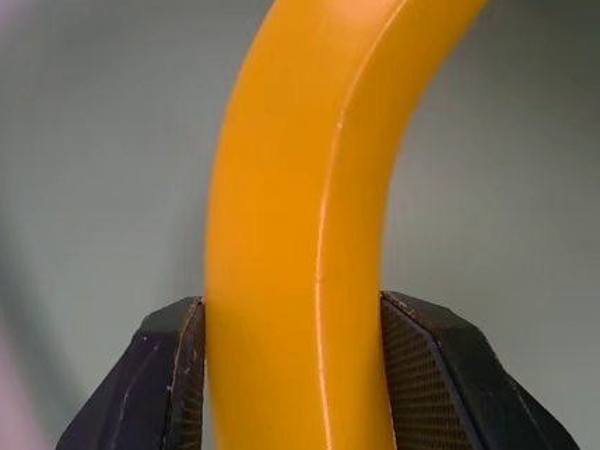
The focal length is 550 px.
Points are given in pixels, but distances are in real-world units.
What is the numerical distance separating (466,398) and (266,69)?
2.55 inches

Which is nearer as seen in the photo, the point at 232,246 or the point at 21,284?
the point at 232,246

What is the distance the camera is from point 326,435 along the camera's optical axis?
0.078m

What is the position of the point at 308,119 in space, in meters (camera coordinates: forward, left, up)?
(0.095, -0.001, 0.018)

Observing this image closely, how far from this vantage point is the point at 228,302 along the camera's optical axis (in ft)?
0.302

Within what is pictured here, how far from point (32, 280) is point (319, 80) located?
133mm

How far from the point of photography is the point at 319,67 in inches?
3.78

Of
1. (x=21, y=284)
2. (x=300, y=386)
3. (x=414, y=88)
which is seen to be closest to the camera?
(x=300, y=386)

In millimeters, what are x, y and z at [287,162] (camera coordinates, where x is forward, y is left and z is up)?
(94, 2, 10)

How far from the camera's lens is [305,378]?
8.1cm

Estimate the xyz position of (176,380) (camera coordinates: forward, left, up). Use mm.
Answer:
(69, 16, -20)

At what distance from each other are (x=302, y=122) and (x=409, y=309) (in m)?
0.036

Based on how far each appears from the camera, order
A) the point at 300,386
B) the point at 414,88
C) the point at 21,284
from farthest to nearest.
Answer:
the point at 21,284 → the point at 414,88 → the point at 300,386

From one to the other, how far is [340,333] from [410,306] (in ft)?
0.044

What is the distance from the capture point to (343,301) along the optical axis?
0.284ft

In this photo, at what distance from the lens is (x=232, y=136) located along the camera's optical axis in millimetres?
101

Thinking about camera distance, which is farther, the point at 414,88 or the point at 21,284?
the point at 21,284

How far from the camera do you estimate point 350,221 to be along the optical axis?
92 millimetres

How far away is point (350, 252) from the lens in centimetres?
9.0

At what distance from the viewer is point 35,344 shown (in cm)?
16.8

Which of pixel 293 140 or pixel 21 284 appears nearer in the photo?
pixel 293 140

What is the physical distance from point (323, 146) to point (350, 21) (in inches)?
0.87
